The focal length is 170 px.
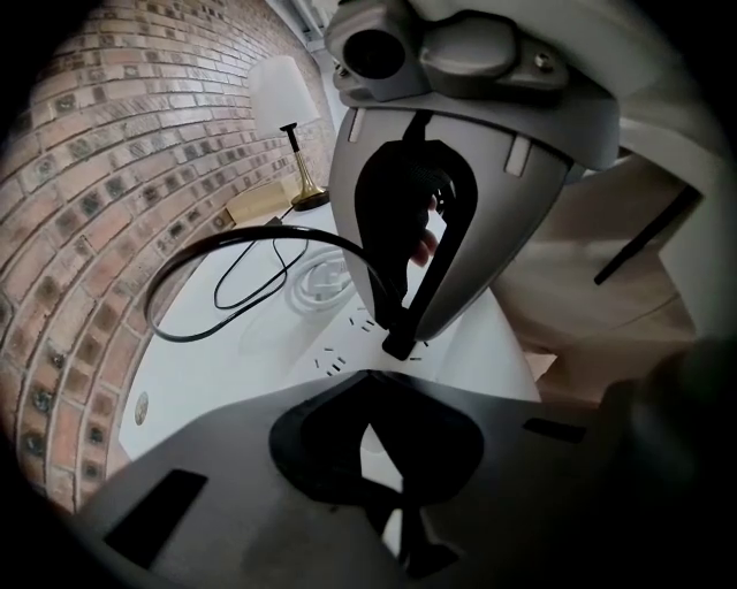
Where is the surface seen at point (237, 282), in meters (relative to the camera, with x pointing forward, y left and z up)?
(0.259, 0.229, 0.011)

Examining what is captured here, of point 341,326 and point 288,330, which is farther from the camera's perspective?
point 288,330

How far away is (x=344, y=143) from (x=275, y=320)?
0.19 m

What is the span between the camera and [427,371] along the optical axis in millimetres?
110

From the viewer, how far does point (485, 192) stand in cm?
5.4

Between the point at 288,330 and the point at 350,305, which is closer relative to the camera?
the point at 350,305

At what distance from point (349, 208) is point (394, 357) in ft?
0.33

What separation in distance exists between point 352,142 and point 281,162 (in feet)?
3.66

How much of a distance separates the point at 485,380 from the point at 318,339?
0.14 meters

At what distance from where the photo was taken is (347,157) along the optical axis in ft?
0.27

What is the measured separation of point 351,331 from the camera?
0.438 ft

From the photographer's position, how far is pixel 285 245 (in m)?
0.31

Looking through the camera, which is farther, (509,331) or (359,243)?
(509,331)

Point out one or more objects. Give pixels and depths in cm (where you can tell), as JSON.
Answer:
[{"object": "power strip", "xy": [334, 358], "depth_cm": 12.1}, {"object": "lamp plug", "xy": [400, 345]}]

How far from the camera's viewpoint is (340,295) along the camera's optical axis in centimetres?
16.3

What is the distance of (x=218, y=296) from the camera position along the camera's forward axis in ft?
0.80

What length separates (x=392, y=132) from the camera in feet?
0.21

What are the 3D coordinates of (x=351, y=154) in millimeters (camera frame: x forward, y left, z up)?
(81, 10, 74)
